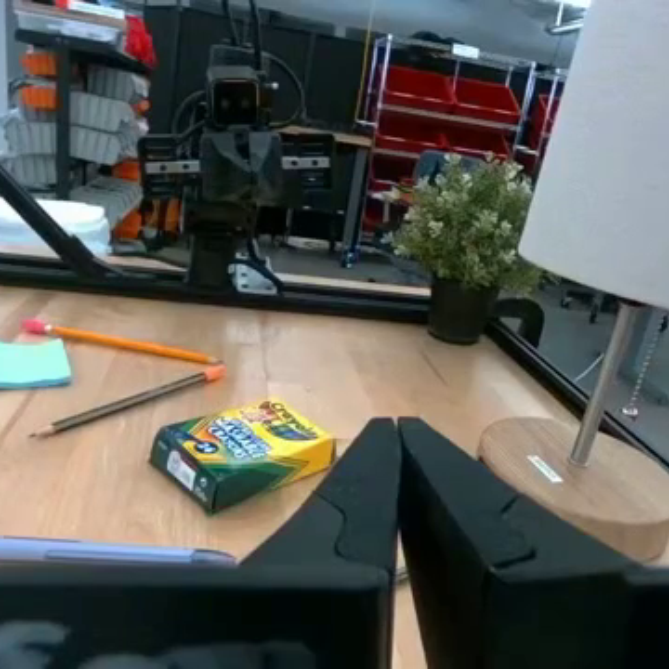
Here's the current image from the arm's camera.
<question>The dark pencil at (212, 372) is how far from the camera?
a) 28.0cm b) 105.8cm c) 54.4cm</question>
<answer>c</answer>
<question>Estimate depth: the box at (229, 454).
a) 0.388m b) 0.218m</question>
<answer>a</answer>
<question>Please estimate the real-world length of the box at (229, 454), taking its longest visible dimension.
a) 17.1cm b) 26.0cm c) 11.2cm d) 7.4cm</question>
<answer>c</answer>
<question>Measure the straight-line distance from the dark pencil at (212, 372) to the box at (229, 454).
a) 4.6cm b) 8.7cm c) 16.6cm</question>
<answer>c</answer>
